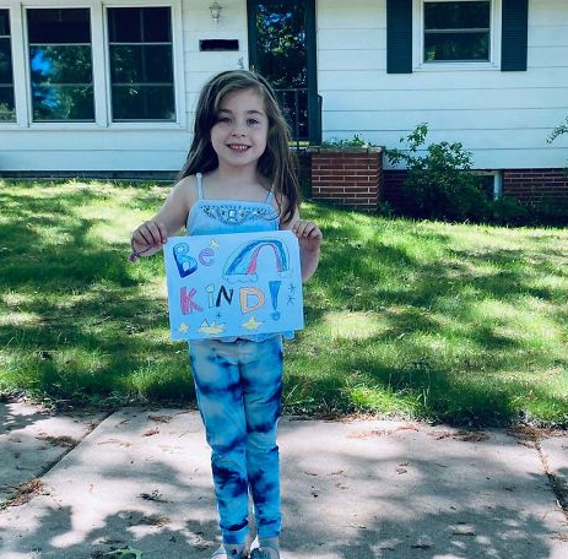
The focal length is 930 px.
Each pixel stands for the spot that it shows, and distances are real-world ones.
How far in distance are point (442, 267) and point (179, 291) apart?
5.57 metres

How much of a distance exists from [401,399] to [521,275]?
3.52 meters

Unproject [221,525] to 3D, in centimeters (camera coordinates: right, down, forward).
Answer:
(-21, 82, 308)

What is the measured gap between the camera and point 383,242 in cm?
911

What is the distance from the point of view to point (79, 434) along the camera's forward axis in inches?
174

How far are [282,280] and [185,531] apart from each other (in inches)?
41.0

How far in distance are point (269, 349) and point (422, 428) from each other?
1.75 metres

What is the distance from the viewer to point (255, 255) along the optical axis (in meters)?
2.98

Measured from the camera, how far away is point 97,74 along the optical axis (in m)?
14.1

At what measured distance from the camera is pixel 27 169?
14.2 metres

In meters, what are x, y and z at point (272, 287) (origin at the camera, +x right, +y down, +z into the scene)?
(-0.04, 0.03, 3.00)

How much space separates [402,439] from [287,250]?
172 centimetres

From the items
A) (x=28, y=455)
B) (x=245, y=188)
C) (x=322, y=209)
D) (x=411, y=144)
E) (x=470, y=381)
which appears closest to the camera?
(x=245, y=188)

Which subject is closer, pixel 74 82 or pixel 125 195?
pixel 125 195

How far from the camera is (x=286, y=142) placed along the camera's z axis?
3178 millimetres

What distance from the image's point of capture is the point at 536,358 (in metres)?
5.61

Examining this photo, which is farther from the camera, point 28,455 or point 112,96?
point 112,96

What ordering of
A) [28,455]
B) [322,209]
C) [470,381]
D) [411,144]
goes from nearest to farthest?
[28,455]
[470,381]
[322,209]
[411,144]

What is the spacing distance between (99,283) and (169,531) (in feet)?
14.1

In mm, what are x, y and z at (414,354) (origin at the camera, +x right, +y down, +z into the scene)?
(797, 462, 5629)

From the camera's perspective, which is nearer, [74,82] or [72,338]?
[72,338]

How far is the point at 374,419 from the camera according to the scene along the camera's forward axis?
4.68m

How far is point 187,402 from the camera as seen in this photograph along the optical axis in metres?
4.95
